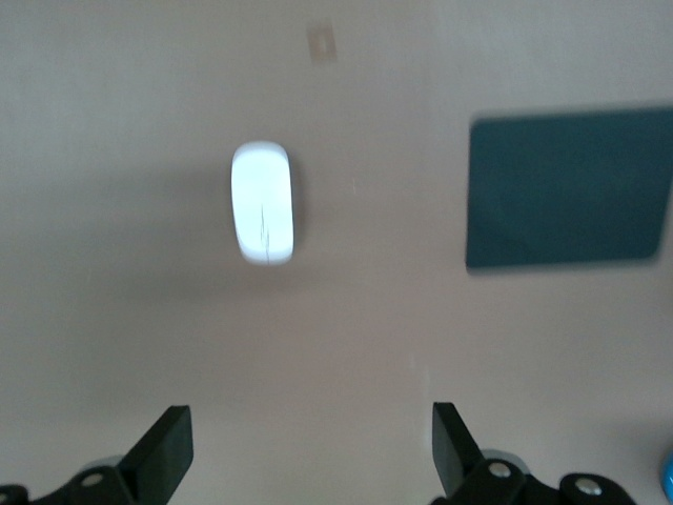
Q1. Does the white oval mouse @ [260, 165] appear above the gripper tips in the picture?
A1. Yes.

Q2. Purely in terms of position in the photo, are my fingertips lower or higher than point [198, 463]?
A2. In the photo, the fingertips appear higher than point [198, 463].

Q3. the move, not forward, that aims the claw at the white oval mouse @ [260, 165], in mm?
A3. Jog 66 millimeters to the left and 129 millimeters up.

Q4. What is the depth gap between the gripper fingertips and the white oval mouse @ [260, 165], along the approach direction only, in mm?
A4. 238 millimeters from the fingertips.

